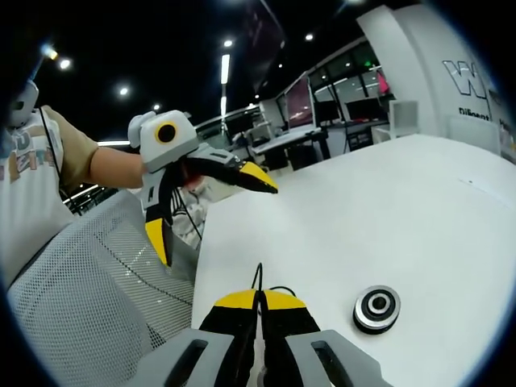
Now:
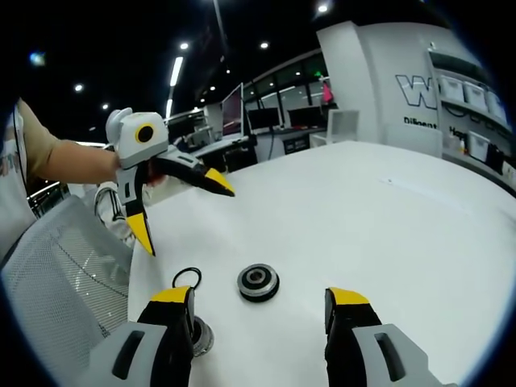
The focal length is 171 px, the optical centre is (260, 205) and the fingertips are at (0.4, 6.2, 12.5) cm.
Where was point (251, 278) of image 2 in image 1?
[373, 304]
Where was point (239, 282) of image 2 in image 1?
[355, 305]
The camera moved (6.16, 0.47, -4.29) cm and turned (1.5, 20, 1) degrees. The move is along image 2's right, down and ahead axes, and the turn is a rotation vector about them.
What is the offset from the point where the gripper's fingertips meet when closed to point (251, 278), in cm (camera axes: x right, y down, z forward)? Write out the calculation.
Match in image 1: (373, 304)
Lens distortion: too large to triangulate
Estimated depth: about 16.6 cm
Right of the camera: about -1.0 cm
Down from the camera: about 7.6 cm
Offset = (right, down, depth) - fingertips = (-1.0, 7.6, 16.6) - (0.4, 6.2, 12.5) = (-1.4, 1.4, 4.1) cm
Is that point where the fingertips would close? no
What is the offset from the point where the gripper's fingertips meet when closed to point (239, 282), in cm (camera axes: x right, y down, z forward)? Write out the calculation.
Match in image 1: (355, 305)
Lens distortion: too large to triangulate
Estimated depth: about 16.4 cm
Right of the camera: about -2.2 cm
Down from the camera: about 8.1 cm
Offset = (right, down, depth) - fingertips = (-2.2, 8.1, 16.4) - (0.4, 6.2, 12.5) = (-2.6, 1.9, 3.9) cm
Is that point where the fingertips would close? no
